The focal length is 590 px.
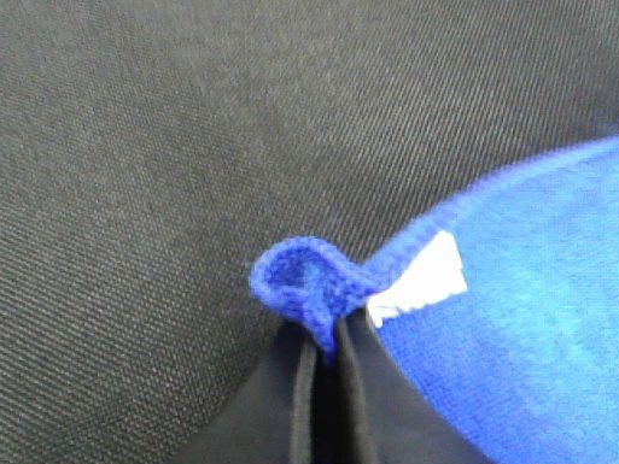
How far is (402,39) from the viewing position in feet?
0.81

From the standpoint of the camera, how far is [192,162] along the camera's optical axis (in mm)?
227

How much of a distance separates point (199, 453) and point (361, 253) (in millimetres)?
135

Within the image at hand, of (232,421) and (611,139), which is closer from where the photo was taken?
(232,421)

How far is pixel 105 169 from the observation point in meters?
0.23

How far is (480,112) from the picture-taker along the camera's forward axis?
224mm

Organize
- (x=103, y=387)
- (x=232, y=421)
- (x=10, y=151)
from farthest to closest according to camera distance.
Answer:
(x=10, y=151), (x=103, y=387), (x=232, y=421)

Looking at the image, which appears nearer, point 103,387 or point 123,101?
point 103,387

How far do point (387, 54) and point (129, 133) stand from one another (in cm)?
10.9

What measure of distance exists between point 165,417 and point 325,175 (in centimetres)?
9.7

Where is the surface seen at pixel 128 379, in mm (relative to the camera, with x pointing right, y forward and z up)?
(-55, 187, -44)

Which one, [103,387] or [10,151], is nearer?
[103,387]

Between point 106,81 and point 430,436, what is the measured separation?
0.712 feet

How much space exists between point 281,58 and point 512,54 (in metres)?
0.10

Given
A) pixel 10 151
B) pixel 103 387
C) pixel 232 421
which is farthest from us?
pixel 10 151

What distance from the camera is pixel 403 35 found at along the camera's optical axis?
24.8 cm

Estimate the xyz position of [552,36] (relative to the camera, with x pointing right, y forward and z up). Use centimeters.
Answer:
(10.0, 24.1, 8.1)

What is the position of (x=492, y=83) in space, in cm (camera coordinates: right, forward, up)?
(7.2, 23.1, 5.9)

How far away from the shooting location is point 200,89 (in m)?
0.24

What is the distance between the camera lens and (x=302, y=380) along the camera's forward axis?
90 mm

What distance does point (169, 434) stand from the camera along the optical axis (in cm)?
17.7

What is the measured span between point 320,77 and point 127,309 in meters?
0.12

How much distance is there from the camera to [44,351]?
193 mm
